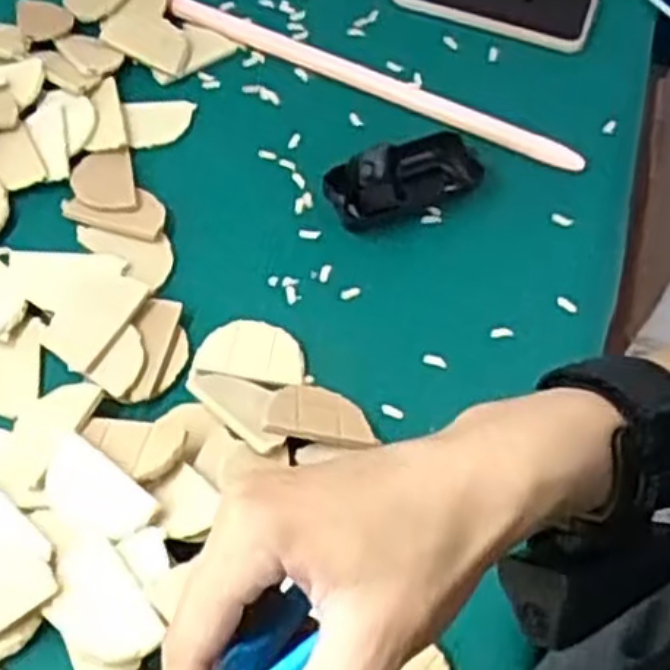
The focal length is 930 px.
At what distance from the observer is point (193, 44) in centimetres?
72.1

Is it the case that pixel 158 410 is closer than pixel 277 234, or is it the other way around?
pixel 158 410

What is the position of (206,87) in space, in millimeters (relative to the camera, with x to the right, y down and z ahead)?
(-99, -191, 709)

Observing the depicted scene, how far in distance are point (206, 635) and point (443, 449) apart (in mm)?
89

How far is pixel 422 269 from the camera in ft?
2.065

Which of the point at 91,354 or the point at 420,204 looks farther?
the point at 420,204

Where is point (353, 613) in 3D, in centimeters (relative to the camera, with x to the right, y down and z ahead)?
(0.5, 7.7, 25.8)

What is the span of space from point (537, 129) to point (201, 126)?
24.9 centimetres

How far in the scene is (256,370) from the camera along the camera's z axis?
0.579 m

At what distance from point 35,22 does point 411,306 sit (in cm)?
37.7

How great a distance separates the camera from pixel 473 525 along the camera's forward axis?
27.2cm

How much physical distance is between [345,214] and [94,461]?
0.246 m

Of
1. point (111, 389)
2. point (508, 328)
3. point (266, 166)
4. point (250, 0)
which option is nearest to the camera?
point (111, 389)

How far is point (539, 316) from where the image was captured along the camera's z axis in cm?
61.6

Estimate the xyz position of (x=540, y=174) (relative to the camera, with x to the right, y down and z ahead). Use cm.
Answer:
(14.9, -11.6, 67.8)

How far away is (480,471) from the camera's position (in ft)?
0.923

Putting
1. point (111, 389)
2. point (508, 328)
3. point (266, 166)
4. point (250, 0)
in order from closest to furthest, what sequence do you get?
point (111, 389), point (508, 328), point (266, 166), point (250, 0)

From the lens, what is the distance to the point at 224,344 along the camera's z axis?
0.584 meters

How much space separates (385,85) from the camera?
2.333 ft

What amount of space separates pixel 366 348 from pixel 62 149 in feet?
0.855

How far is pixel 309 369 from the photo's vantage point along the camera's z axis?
586 mm

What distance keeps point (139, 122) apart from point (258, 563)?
0.484m

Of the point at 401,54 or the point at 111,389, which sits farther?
the point at 401,54
